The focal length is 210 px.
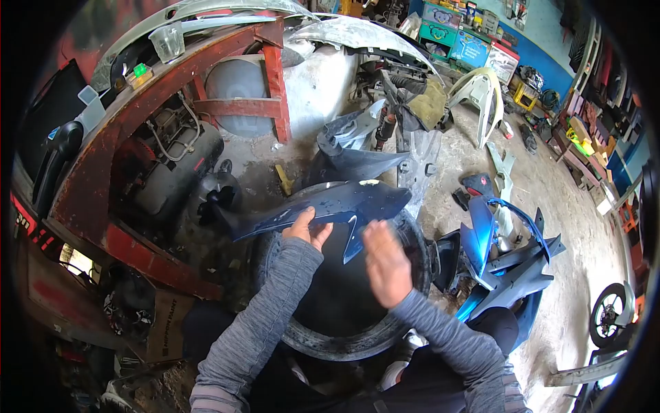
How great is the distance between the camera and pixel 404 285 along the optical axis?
33.3 cm

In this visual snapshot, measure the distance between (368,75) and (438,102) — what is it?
774 mm

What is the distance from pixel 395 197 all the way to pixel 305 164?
0.634 metres

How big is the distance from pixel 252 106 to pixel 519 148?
1952mm

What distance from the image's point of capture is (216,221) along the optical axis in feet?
2.621

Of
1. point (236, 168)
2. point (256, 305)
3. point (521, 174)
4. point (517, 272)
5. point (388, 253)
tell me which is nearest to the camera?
point (256, 305)

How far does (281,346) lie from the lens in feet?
1.601

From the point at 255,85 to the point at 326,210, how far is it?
76.2 cm

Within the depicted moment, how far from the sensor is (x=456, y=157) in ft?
3.507

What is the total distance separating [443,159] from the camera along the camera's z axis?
3.420 ft

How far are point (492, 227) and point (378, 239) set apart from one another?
1.864 ft

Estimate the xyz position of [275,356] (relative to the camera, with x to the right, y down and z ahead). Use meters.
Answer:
(-0.148, 0.362, 0.430)

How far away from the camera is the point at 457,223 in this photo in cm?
86.7

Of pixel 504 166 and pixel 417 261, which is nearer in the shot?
pixel 417 261

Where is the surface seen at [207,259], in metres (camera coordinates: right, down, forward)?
(-0.506, 0.185, 0.724)

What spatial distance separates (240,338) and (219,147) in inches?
32.70

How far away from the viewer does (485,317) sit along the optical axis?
1.061ft

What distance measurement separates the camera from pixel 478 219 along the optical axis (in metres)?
0.679

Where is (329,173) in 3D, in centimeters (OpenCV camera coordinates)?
(-1.8, -14.9, 77.6)

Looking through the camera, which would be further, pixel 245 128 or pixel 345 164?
pixel 245 128

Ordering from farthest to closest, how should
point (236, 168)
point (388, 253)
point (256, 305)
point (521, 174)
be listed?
point (521, 174) → point (236, 168) → point (388, 253) → point (256, 305)

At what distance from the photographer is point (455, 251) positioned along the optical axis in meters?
0.750
